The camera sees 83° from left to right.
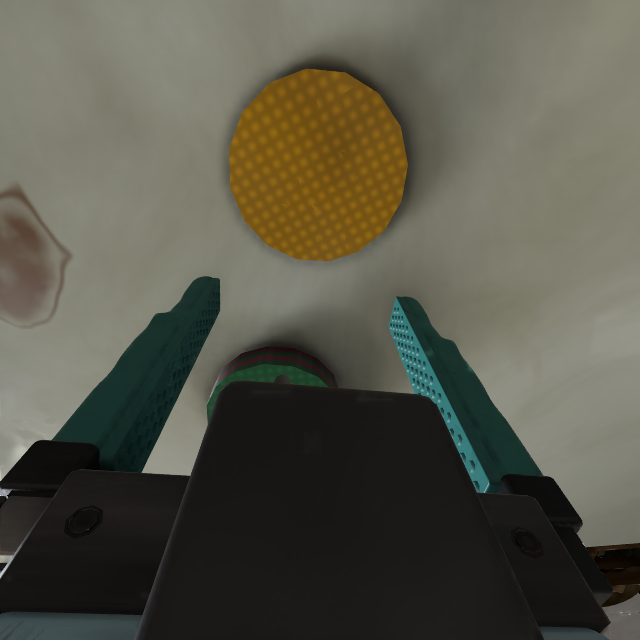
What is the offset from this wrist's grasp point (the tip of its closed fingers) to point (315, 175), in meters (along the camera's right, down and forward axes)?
(0.004, -0.065, 0.012)

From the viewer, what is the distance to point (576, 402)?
0.263m

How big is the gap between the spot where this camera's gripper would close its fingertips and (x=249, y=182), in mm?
70

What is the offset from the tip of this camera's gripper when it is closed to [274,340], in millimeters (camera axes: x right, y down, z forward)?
(-24, 21, 63)

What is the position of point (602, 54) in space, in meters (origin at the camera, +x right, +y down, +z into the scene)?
(0.129, -0.121, 0.163)

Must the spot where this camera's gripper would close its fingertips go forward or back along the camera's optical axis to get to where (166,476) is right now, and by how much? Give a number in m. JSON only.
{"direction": "back", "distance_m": 0.109}

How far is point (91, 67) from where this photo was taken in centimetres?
16.1

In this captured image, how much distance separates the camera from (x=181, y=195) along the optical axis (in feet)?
0.617

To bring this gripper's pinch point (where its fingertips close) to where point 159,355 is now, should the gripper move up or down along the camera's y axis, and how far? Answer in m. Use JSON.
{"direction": "down", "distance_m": 0.018}

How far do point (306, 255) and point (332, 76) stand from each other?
3.31 inches

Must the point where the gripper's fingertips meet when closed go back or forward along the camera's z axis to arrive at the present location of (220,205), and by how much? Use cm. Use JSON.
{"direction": "forward", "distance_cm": 2.3}

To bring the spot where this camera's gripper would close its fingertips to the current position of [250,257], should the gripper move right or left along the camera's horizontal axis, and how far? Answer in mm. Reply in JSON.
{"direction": "left", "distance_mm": 34}

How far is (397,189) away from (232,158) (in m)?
0.084

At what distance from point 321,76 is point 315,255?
8.3cm

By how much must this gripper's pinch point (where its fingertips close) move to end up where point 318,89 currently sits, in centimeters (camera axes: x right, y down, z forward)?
(0.5, -9.7, -0.5)

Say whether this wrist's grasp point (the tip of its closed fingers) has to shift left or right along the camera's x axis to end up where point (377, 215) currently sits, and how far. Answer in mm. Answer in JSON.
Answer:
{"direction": "right", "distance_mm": 36}

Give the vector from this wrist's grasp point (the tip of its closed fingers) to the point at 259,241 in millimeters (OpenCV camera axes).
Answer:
(-28, -36, 32)

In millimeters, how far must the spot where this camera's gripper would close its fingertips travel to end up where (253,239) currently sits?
58

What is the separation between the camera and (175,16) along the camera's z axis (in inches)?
6.04

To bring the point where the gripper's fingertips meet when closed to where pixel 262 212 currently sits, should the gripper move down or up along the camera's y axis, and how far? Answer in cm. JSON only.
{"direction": "up", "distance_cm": 4.9}
